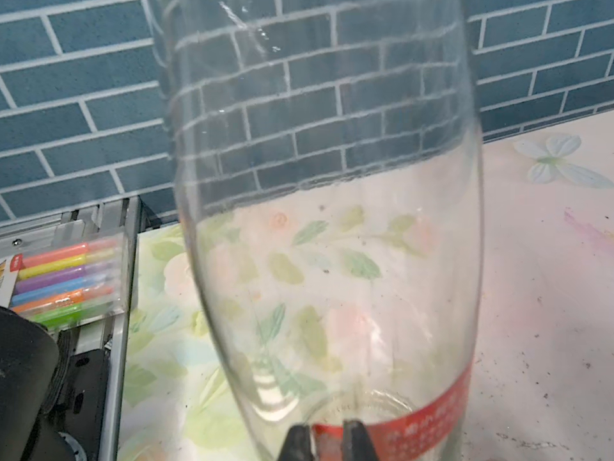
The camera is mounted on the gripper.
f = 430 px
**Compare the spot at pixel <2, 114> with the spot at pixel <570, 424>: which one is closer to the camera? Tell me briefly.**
The spot at pixel <570, 424> is closer to the camera.

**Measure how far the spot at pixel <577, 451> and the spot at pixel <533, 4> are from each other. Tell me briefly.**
It's about 18.5 inches.

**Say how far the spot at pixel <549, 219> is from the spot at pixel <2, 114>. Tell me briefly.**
Around 22.5 inches.

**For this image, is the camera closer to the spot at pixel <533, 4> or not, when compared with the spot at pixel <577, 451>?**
nope

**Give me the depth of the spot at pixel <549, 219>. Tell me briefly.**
The depth is 17.4 inches.

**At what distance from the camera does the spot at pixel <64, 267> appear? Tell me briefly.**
It's 17.2 inches away.

